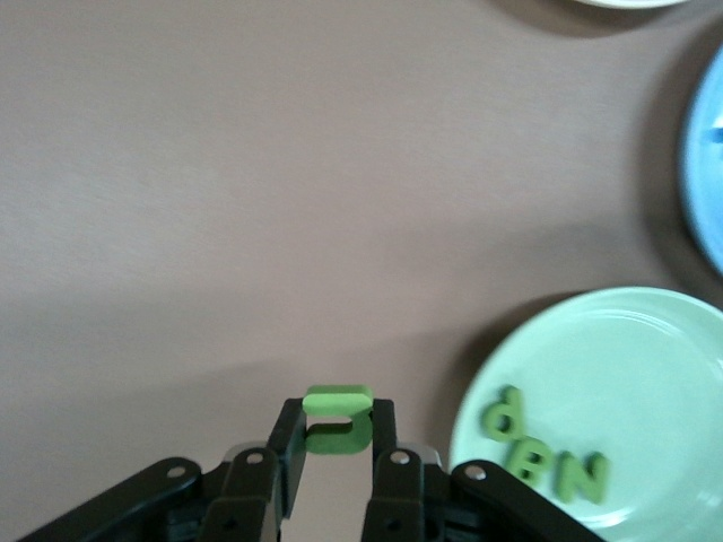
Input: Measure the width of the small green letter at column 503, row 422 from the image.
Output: about 2.4 centimetres
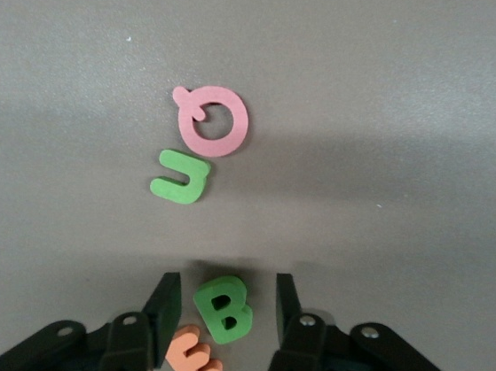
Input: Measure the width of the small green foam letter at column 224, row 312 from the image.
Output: about 2.3 centimetres
